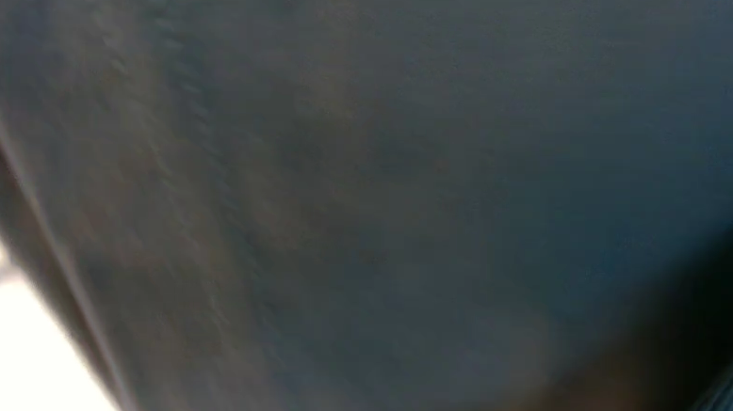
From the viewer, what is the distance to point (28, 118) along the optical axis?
0.359 feet

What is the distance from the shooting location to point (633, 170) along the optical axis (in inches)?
5.58

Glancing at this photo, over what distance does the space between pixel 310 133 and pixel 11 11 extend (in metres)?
0.04

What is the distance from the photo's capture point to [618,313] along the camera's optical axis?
0.15 m

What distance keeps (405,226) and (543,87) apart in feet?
0.10

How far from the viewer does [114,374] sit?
0.12m

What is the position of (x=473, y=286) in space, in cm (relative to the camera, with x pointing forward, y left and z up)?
(14.0, -1.8, -1.3)

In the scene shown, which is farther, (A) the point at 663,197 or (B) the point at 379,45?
(A) the point at 663,197

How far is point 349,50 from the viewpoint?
4.76 inches

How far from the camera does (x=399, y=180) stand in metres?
0.13

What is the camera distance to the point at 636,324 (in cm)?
14.9

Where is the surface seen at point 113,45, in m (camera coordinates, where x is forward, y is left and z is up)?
(0.111, 0.032, 0.020)

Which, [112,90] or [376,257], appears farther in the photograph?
[376,257]

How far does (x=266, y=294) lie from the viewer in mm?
128

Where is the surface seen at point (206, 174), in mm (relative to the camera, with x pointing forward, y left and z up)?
(120, 22, 4)

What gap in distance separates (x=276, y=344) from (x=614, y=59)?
0.225ft

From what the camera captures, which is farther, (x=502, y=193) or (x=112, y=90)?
(x=502, y=193)

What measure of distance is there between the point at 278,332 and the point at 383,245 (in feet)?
0.07

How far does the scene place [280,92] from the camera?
0.12 meters

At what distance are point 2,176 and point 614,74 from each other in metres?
0.09

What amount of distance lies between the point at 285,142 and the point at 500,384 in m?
0.06
